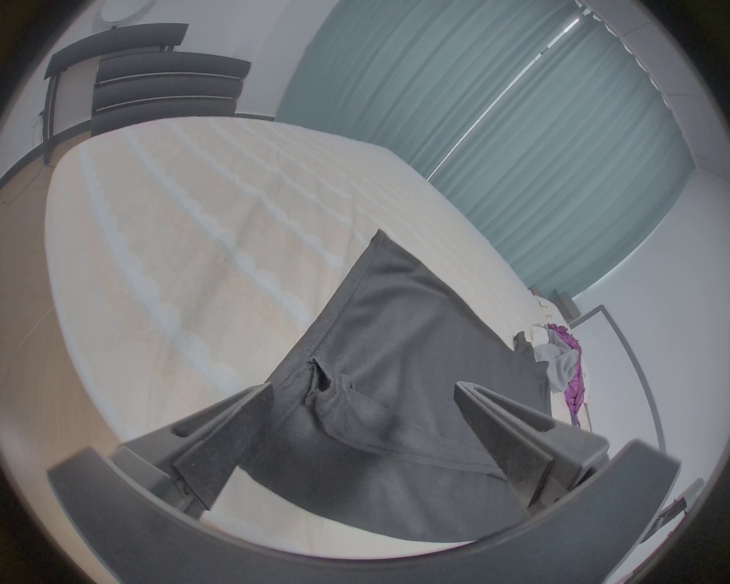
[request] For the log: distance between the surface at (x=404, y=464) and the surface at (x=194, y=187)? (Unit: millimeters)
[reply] 329 mm
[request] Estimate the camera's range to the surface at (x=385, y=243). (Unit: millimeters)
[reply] 287 mm
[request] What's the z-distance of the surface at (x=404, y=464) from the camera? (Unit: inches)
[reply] 4.7 in
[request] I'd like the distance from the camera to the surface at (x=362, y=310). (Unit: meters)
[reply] 0.196 m
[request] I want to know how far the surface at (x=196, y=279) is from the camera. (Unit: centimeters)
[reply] 12.1 cm
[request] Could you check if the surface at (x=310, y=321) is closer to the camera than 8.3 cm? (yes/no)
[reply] no
